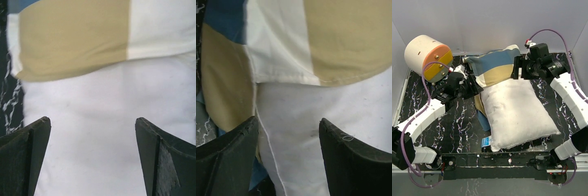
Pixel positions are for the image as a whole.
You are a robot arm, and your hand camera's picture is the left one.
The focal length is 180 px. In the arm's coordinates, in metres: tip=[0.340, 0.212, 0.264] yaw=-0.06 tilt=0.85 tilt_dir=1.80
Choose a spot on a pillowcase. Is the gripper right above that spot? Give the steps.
Pillowcase: at (91, 37)
Spot straight below the gripper: (115, 109)
Error right in the picture ~ -0.020 m
Error up in the picture ~ 0.086 m
Picture right, in the arm's axes = (cos(yaw), sin(yaw)) = (cos(-0.06), sin(-0.06)) = (0.998, -0.060)
Picture up, in the arm's axes = (-sin(yaw), cos(yaw)) = (0.060, 0.998)
Move = error right * picture right + error up * picture up = -0.020 * (0.998, -0.060) + 0.086 * (0.060, 0.998) = (-0.015, 0.087) m
Goal = tip + move = (0.340, 0.212) + (-0.015, 0.087) = (0.325, 0.299) m
Distance to move = sqrt((-0.015)**2 + 0.087**2) = 0.088 m
Lined up (within 0.02 m)? 0.088 >= 0.02, so no
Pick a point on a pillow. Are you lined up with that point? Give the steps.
Pillow: at (111, 122)
Spot straight below the gripper: (115, 109)
Error right in the picture ~ -0.005 m
Error up in the picture ~ -0.018 m
Picture right, in the arm's axes = (cos(yaw), sin(yaw)) = (cos(-0.06), sin(-0.06)) = (0.998, -0.060)
Picture up, in the arm's axes = (-sin(yaw), cos(yaw)) = (0.060, 0.998)
Move = error right * picture right + error up * picture up = -0.005 * (0.998, -0.060) + (-0.018) * (0.060, 0.998) = (-0.006, -0.018) m
Goal = tip + move = (0.340, 0.212) + (-0.006, -0.018) = (0.334, 0.194) m
Distance to move = sqrt((-0.006)**2 + (-0.018)**2) = 0.019 m
Lined up (within 0.02 m)? 0.019 < 0.02, so yes
